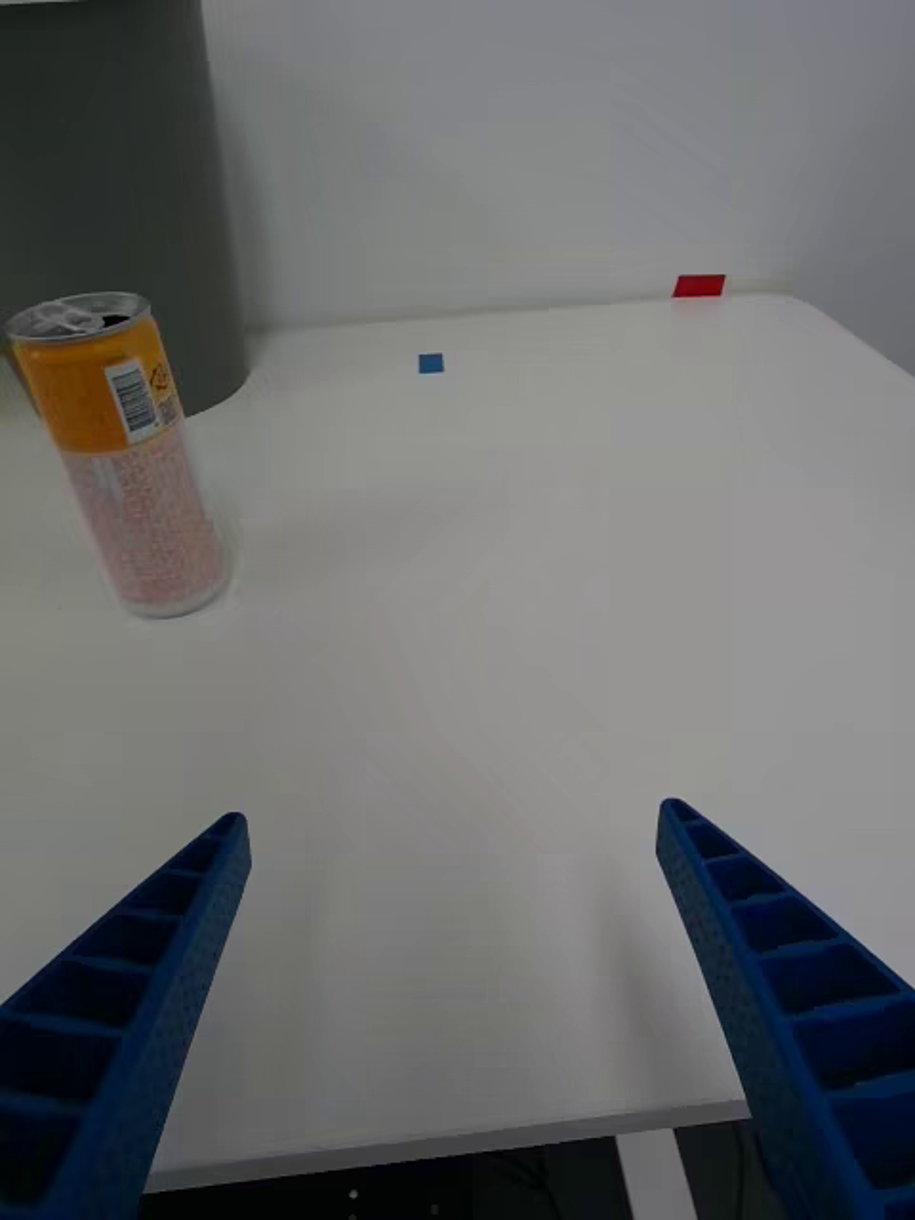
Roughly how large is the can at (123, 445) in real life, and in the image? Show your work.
Physical size ≈ 14.0 cm
Opposite edges: (69, 295), (184, 612)
Size in the image = √((184 − 69)² + (612 − 295)²) = 337 px
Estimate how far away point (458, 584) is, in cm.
35.8
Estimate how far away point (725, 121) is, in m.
0.580
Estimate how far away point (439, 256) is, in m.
0.629
